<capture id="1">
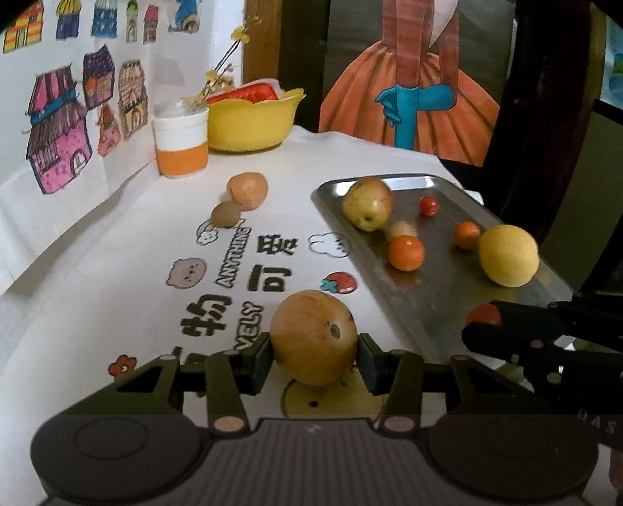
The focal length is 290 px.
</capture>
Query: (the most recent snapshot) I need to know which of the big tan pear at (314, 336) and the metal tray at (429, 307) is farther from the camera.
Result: The metal tray.
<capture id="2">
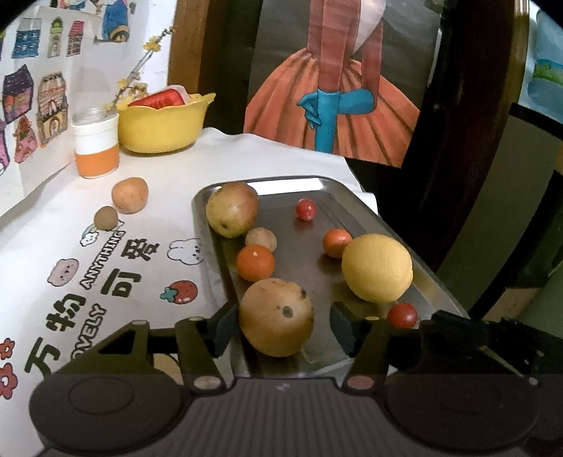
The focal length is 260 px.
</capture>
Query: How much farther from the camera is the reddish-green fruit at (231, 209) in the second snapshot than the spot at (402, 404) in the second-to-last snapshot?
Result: 172 mm.
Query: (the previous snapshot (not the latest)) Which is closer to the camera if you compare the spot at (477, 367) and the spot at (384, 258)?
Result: The spot at (477, 367).
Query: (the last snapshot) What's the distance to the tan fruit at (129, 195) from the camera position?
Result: About 251 mm.
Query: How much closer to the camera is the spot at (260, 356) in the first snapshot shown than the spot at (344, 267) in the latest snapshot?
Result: 94 mm.
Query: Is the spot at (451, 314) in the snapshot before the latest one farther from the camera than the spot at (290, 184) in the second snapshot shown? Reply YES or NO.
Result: NO.
